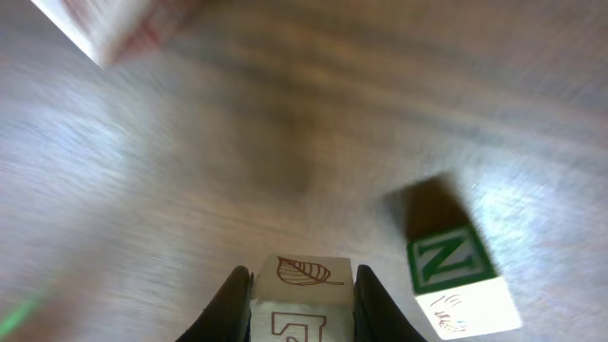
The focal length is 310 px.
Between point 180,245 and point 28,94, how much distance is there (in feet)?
0.323

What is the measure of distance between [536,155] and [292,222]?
103 mm

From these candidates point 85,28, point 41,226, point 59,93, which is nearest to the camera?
point 85,28

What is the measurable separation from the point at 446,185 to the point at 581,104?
51mm

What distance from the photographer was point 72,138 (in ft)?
0.472

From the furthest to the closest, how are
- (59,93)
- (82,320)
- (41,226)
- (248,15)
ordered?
(82,320)
(41,226)
(59,93)
(248,15)

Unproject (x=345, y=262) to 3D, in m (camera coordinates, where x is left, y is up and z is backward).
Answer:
(-0.013, -0.028, -0.093)

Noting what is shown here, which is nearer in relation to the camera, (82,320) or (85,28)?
(85,28)

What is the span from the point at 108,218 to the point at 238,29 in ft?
0.416

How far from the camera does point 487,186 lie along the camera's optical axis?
12.3cm

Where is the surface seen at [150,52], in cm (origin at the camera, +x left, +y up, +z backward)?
(5.8, 4.5, -11.8)

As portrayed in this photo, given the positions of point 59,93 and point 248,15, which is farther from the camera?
point 59,93

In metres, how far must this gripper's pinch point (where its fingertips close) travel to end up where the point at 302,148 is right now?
0.055

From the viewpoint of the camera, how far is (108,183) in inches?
6.09

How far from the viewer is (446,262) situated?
4.80 inches

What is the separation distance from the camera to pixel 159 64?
0.119 m

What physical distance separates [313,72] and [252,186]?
0.059 m

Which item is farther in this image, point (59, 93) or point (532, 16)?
point (59, 93)

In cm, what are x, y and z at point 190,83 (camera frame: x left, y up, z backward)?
(4.4, 3.4, -12.1)

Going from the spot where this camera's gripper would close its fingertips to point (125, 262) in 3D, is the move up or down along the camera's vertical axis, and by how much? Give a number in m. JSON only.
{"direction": "down", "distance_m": 0.021}

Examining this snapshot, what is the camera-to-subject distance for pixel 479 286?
110 millimetres

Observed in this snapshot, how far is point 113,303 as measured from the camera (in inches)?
8.24

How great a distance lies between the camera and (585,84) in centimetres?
10.0

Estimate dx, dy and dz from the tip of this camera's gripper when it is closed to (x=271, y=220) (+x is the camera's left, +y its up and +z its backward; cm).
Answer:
(1.4, 1.0, -5.5)

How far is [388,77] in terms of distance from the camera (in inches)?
4.27

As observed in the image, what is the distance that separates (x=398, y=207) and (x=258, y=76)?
0.080m

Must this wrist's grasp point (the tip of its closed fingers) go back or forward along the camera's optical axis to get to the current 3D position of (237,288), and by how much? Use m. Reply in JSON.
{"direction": "back", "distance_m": 0.017}
